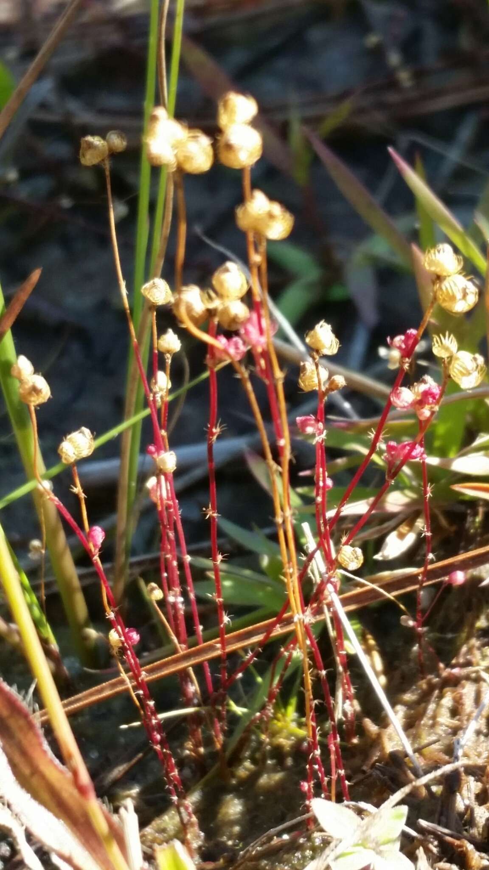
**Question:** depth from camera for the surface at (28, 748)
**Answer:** 91 mm

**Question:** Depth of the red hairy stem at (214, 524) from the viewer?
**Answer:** 102 mm

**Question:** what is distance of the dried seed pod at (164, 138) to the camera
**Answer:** 80 mm

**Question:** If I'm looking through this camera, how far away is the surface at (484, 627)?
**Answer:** 126 mm

